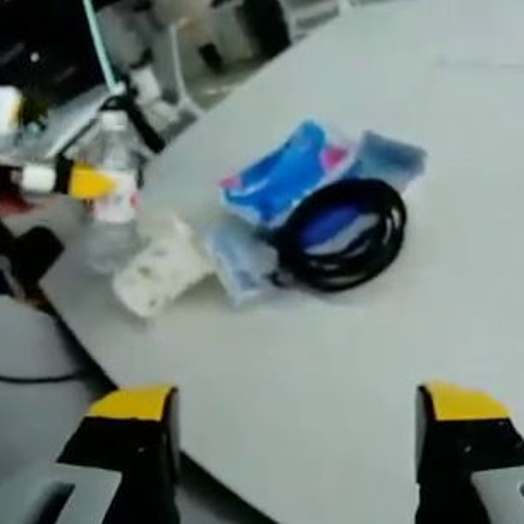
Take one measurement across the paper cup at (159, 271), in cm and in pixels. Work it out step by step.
True span ~ 4.9 cm
Opposite edges: (144, 249), (177, 295)
Span in pixels = sqrt((177 - 144)**2 + (295 - 249)**2) = 57 px
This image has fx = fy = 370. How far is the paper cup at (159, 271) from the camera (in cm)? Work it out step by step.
Depth = focal length * true span / span in pixels = 370 * 4.9 / 57 = 31.8 cm
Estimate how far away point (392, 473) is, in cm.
15.8
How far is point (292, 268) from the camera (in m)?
0.28
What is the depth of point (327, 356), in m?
0.23
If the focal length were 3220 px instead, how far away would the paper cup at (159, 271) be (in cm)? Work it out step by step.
Depth = focal length * true span / span in pixels = 3220 * 4.9 / 57 = 276.8 cm
